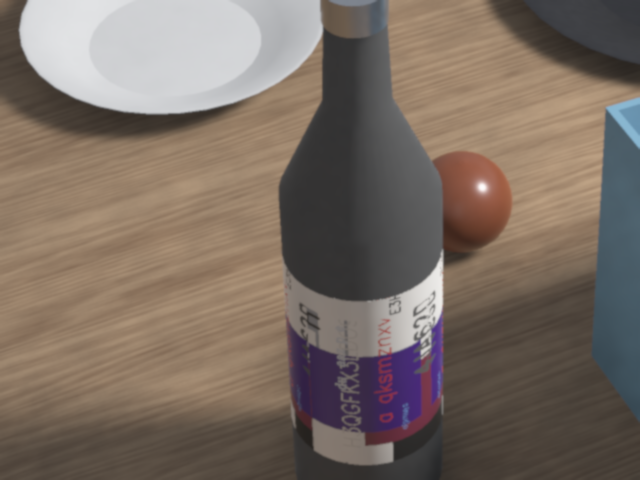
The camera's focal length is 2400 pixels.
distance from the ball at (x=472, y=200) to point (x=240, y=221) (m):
0.15
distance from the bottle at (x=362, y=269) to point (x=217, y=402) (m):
0.21
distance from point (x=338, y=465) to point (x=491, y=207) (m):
0.20
